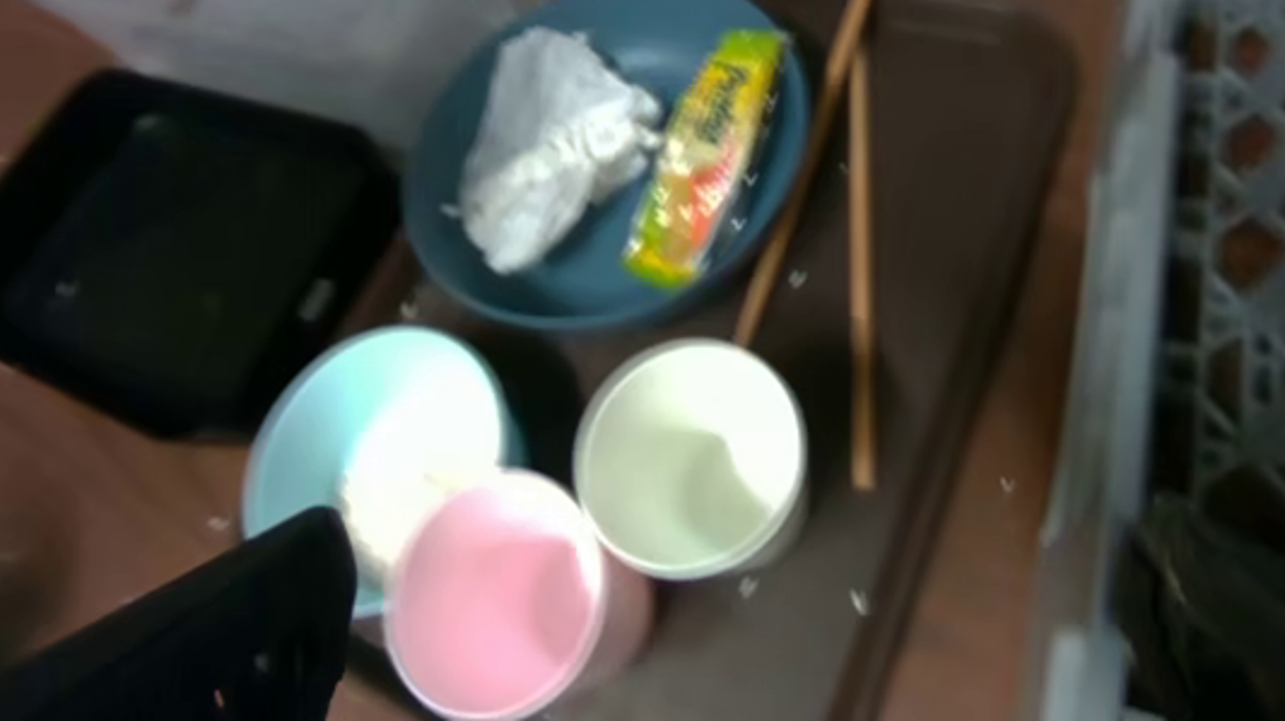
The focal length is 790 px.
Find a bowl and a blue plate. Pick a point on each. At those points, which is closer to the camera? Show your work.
Bowl: pixel (695, 476), depth ≈ 32.5 cm
Blue plate: pixel (652, 18), depth ≈ 41.7 cm
Depths: 32.5 < 41.7
Closer to the camera: bowl
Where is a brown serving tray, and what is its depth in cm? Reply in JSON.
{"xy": [770, 657], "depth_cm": 30.1}
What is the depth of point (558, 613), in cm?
26.4
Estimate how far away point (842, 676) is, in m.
0.29
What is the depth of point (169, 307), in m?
0.45
